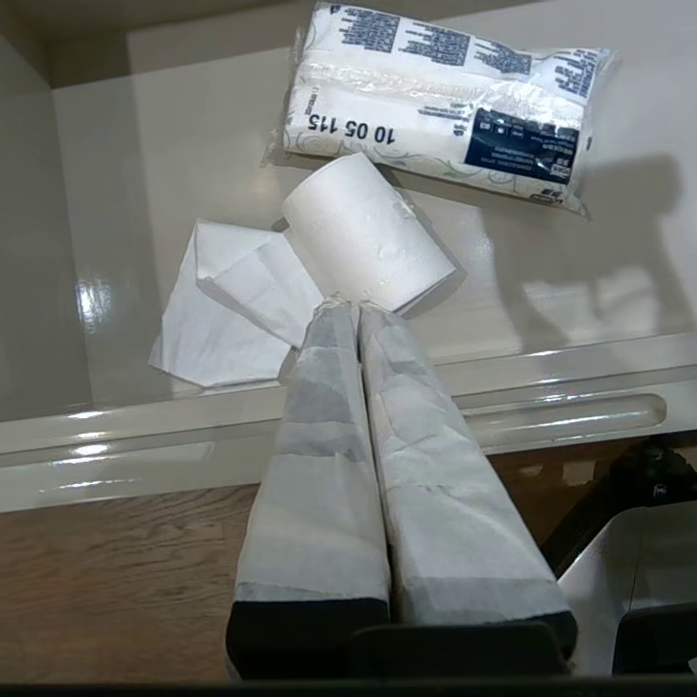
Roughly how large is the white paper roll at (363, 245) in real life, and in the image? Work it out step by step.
Real span ≈ 10.1 cm
Endpoints: (310, 176), (408, 303)
Apparent span = √((408 - 310)² + (303 - 176)²) = 160 px
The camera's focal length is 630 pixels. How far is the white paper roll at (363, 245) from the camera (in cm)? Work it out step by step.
Depth = focal length × real span / apparent span = 630 × 10.1 / 160 = 39.8 cm
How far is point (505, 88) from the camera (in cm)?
39.1
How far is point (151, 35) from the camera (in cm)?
45.6
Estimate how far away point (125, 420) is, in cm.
30.0
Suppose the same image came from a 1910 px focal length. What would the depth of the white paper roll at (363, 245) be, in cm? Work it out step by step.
Depth = focal length × real span / apparent span = 1910 × 10.1 / 160 = 120.6 cm
